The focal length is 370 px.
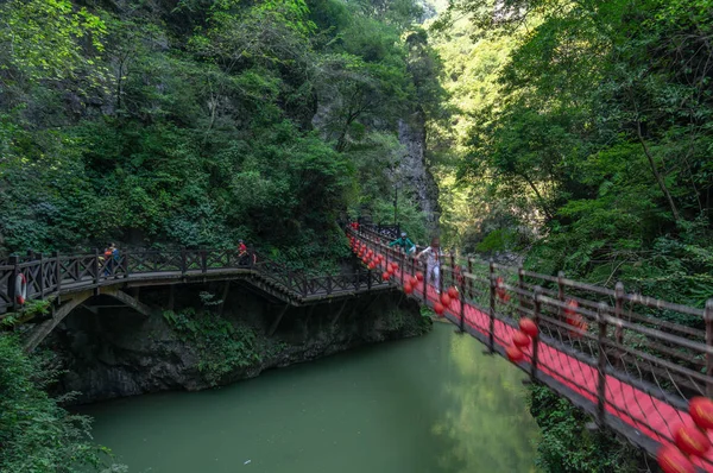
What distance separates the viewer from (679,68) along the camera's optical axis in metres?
6.16

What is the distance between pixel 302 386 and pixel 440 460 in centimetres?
475

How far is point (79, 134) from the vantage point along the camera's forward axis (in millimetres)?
11297

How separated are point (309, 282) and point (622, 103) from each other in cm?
924

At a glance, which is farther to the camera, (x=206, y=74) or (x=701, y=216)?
(x=206, y=74)

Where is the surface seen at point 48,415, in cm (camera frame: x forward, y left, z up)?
(515, 434, -252)

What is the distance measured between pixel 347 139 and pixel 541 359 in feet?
47.8

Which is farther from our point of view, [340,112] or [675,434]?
[340,112]

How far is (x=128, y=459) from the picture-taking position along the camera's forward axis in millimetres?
7906

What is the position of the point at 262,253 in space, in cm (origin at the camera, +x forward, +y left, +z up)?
(1241, 321, -58)

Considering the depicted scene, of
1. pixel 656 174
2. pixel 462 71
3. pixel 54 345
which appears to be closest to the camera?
pixel 656 174

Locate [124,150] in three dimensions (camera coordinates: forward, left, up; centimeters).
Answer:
(1201, 763, 283)

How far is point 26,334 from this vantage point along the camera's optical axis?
21.2 feet

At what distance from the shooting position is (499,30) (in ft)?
31.3

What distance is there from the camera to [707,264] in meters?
4.35

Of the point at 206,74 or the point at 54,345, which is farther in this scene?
the point at 206,74

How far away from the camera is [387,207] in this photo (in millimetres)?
20031

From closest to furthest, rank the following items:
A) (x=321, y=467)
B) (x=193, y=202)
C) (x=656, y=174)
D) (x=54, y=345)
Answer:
(x=656, y=174)
(x=321, y=467)
(x=54, y=345)
(x=193, y=202)

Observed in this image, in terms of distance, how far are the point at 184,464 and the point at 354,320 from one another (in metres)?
7.96

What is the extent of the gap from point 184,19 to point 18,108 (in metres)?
10.9

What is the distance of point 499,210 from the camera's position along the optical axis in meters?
13.5

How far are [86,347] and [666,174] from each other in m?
13.4

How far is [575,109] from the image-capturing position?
7.30 metres
